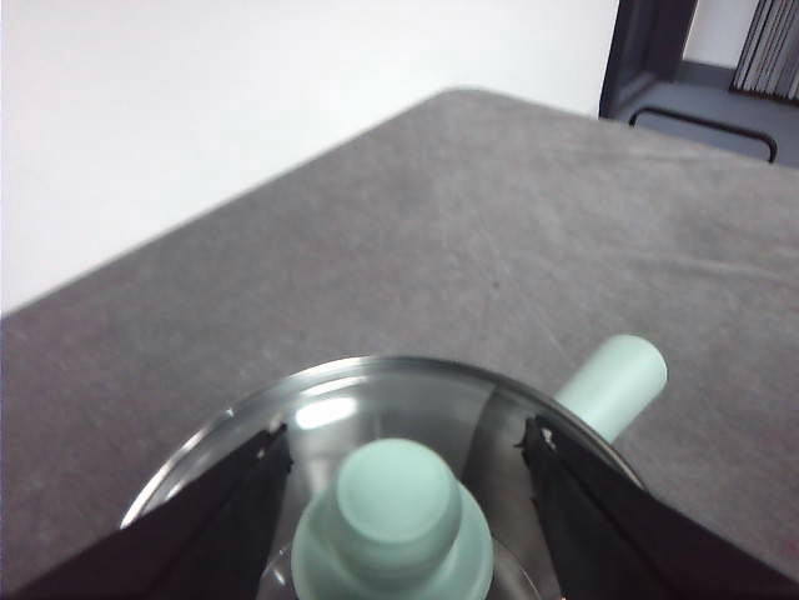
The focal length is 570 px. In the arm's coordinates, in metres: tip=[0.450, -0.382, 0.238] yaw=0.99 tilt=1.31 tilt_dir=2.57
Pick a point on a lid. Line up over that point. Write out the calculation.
Lid: pixel (465, 411)
Where the gripper would land: (416, 480)
Error right in the image ≈ 0.017 m
Error up in the image ≈ 0.066 m
Image right, in the arm's axes = (cos(yaw), sin(yaw)) = (cos(0.99), sin(0.99)) = (0.549, 0.836)
Image up, in the arm's axes = (-sin(yaw), cos(yaw)) = (-0.836, 0.549)
Move = error right * image right + error up * image up = 0.017 * (0.549, 0.836) + 0.066 * (-0.836, 0.549) = (-0.046, 0.050) m
New position = tip + move = (0.450, -0.382) + (-0.046, 0.050) = (0.404, -0.332) m
Length of the move = sqrt((-0.046)^2 + 0.050^2) = 0.068 m
Lined up before moving (within 0.02 m)? 0.068 >= 0.02, so no
